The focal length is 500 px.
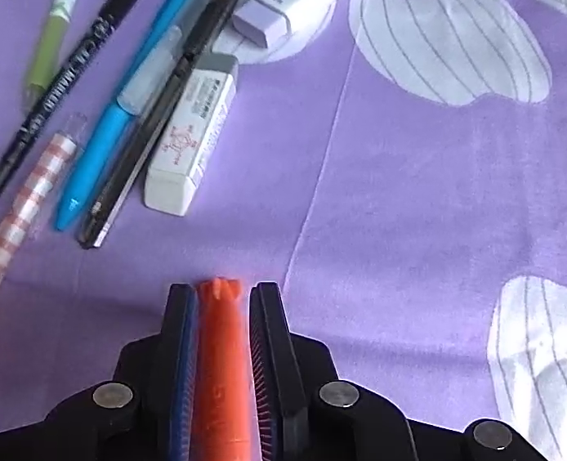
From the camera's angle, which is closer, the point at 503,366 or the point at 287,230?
the point at 503,366

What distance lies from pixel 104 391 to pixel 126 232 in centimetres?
9.6

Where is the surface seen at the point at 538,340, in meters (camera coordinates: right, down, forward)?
(0.080, 0.036, 0.141)

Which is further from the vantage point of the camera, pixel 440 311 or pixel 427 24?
pixel 427 24

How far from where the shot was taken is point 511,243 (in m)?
0.155

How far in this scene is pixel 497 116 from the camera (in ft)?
0.570

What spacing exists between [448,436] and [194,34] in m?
0.172

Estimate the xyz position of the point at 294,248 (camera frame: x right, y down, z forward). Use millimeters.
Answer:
(4, 6, 162)

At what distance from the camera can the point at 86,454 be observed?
6.6 cm

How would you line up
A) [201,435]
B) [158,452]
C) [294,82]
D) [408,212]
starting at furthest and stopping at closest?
[294,82] > [408,212] > [201,435] > [158,452]

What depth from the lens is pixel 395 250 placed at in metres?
0.158

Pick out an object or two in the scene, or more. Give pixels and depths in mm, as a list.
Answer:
- white eraser [194, 145]: 170 mm
- orange utility knife [222, 387]: 139 mm

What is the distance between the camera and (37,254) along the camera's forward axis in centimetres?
16.8

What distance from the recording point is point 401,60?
0.188 metres

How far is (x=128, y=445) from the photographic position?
75 mm

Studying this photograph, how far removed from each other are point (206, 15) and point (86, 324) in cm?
13.1

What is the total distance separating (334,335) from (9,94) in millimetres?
177

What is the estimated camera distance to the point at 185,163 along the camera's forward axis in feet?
0.549
